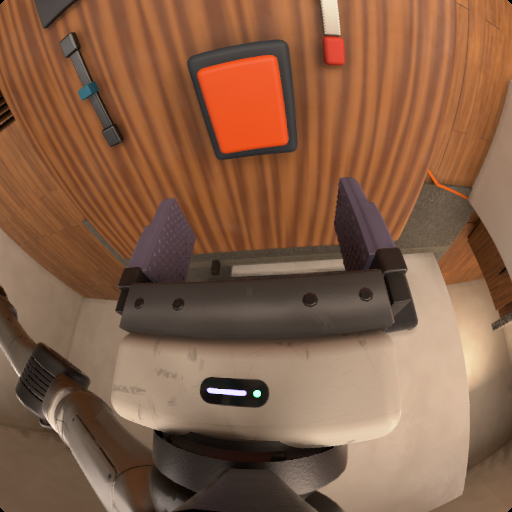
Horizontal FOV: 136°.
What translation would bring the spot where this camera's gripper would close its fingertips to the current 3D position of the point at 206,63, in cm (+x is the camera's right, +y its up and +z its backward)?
(-4.3, 13.5, 0.0)

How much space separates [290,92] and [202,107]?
0.082 m

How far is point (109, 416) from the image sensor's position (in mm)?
122

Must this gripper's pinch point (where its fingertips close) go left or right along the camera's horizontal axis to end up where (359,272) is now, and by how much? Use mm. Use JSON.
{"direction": "right", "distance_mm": 32}

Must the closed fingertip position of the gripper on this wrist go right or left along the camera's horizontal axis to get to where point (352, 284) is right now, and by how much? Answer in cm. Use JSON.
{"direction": "right", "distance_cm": 2.9}

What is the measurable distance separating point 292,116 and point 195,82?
95 mm

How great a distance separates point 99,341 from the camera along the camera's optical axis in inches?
103.98

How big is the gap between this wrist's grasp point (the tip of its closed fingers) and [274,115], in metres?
0.101

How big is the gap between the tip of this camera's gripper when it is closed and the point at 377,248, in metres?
0.075

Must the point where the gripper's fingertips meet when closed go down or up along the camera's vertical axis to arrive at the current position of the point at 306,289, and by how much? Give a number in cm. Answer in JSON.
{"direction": "down", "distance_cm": 3.9}

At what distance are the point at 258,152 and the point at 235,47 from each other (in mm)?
111

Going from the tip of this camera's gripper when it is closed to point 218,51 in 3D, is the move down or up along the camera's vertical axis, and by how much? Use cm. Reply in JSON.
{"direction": "up", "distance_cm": 14.2}

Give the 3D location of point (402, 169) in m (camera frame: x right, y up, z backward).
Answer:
(0.212, 0.125, -0.246)

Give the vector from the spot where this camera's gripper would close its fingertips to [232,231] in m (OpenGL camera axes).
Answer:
(-0.043, 0.015, -0.252)

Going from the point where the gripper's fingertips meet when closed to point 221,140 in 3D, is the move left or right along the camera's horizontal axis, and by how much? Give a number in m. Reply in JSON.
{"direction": "left", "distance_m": 0.034}

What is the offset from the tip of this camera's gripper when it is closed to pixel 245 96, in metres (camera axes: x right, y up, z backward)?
(-0.010, 0.105, -0.018)

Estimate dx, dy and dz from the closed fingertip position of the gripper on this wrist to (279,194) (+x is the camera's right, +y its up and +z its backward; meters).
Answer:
(0.033, 0.062, -0.180)

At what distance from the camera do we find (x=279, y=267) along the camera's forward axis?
5.923 feet

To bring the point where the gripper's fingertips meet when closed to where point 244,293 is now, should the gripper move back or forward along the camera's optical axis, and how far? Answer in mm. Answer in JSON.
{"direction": "back", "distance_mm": 61}

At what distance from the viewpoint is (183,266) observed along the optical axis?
128 millimetres
